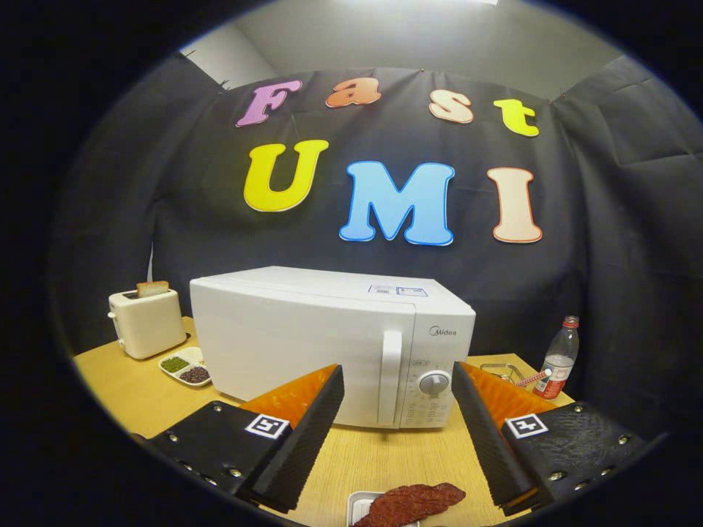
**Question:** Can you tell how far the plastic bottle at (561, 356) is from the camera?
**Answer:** 0.241 meters

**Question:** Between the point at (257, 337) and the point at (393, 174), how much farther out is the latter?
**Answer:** 0.436 meters

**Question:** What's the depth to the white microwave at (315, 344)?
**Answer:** 0.257 meters

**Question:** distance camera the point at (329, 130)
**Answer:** 0.765 meters

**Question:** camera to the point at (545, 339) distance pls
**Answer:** 0.523 meters

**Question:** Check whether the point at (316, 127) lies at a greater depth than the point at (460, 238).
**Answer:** yes

